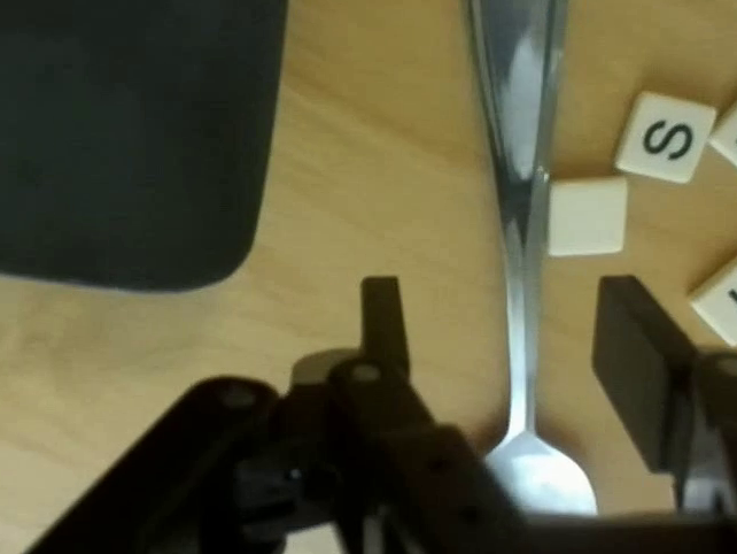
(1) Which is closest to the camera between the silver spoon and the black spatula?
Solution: black spatula
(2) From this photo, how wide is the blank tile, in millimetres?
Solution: 18
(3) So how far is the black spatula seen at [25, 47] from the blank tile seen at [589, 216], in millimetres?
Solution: 129
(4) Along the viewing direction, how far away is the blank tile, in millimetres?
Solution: 201
